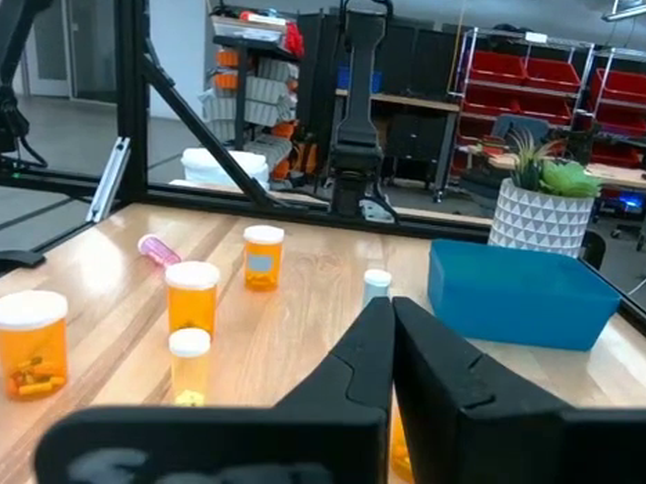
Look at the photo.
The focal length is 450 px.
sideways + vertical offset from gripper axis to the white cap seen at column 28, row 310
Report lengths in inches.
It's 8.9 in left and 3.8 in down in the gripper's frame.
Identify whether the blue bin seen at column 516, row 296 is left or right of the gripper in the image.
Hmm, right.
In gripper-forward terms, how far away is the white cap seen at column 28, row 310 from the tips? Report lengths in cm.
16.8 cm from the fingertips.
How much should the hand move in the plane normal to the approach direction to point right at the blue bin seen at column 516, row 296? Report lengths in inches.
In gripper coordinates, pointing the fingers straight at the blue bin seen at column 516, row 296 calls for a shift of 6.3 in right and 6.2 in down.
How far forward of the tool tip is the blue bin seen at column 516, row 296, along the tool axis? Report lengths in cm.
Roughly 30.2 cm.
